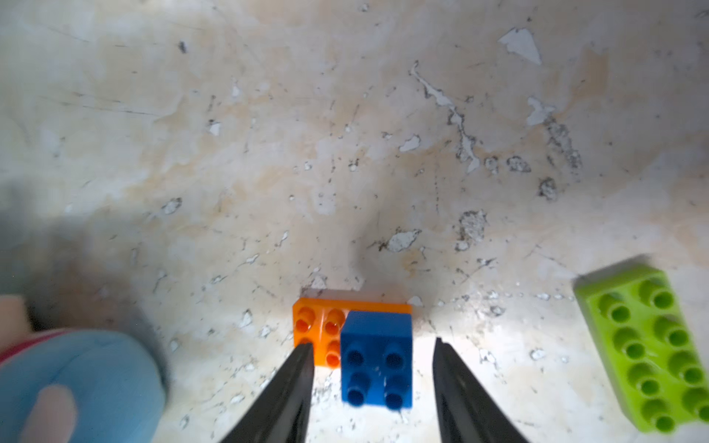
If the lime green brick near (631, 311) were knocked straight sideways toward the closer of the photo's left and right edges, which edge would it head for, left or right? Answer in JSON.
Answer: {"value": "right"}
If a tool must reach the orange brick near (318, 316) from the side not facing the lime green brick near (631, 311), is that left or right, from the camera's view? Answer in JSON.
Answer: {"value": "left"}
